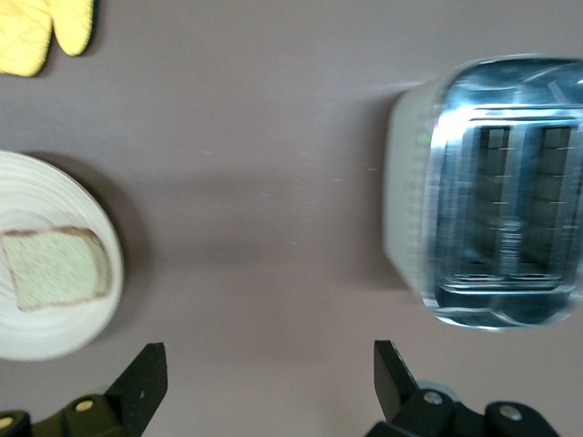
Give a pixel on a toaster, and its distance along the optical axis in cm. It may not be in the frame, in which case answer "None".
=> <492, 191>, 31.9cm
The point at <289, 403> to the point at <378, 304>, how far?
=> The distance is about 22.0cm.
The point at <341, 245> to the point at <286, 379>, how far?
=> ~23.6cm
